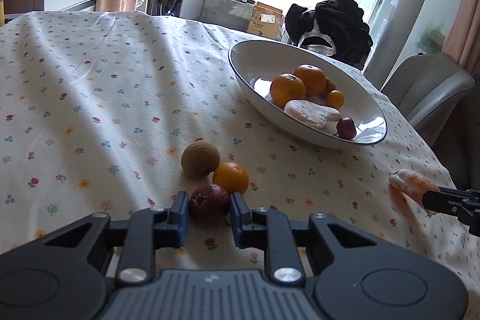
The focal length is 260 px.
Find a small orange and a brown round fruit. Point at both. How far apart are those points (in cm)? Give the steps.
Small orange: pixel (230, 178), depth ~ 17.3 cm
Brown round fruit: pixel (200, 158), depth ~ 18.1 cm
Offset across the image ~ 2.4 cm
Depth offset = 18.1 - 17.3 = 0.8 cm
Total distance = sqrt(offset across the image**2 + depth offset**2) = sqrt(2.4**2 + 0.8**2) = 2.5 cm
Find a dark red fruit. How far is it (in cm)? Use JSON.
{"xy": [209, 199], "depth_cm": 15.3}
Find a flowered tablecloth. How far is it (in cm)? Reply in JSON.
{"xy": [72, 97], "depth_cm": 20.4}
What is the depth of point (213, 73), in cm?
31.7
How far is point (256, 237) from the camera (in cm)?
9.6
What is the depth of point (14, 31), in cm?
29.2
